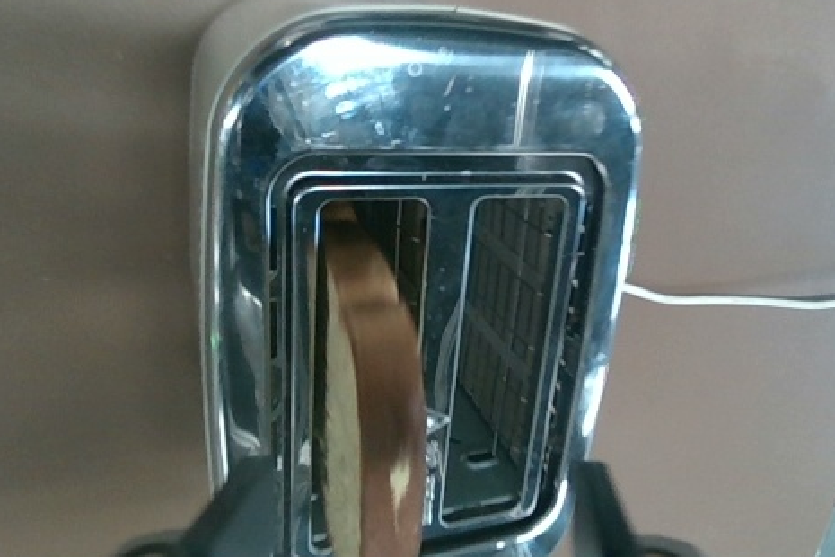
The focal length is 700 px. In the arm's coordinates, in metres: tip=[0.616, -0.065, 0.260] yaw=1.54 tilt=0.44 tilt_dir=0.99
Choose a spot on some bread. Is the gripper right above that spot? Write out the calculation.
Bread: pixel (370, 415)
Going straight down, the gripper lands at: (414, 463)
Error right in the image: about -0.008 m
Error up in the image: about 0.011 m
Image right, in the arm's axes = (cos(yaw), sin(yaw)) = (cos(1.54), sin(1.54)) = (0.031, 1.000)
Image up, in the arm's axes = (-sin(yaw), cos(yaw)) = (-1.000, 0.031)
Move = error right * image right + error up * image up = -0.008 * (0.031, 1.000) + 0.011 * (-1.000, 0.031) = (-0.011, -0.008) m
Target = tip + move = (0.616, -0.065) + (-0.011, -0.008) = (0.605, -0.073) m
Length of the move = sqrt((-0.011)^2 + (-0.008)^2) = 0.014 m
Lined up (within 0.02 m)? 0.014 < 0.02, so yes
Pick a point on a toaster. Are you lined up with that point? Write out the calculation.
Toaster: pixel (417, 119)
Going straight down, the gripper lands at: (414, 463)
Error right in the image: about 0.027 m
Error up in the image: about 0.073 m
Image right, in the arm's axes = (cos(yaw), sin(yaw)) = (cos(1.54), sin(1.54)) = (0.031, 1.000)
Image up, in the arm's axes = (-sin(yaw), cos(yaw)) = (-1.000, 0.031)
Move = error right * image right + error up * image up = 0.027 * (0.031, 1.000) + 0.073 * (-1.000, 0.031) = (-0.072, 0.029) m
Target = tip + move = (0.616, -0.065) + (-0.072, 0.029) = (0.544, -0.036) m
Length of the move = sqrt((-0.072)^2 + 0.029^2) = 0.078 m
Lined up (within 0.02 m)? 0.078 >= 0.02, so no
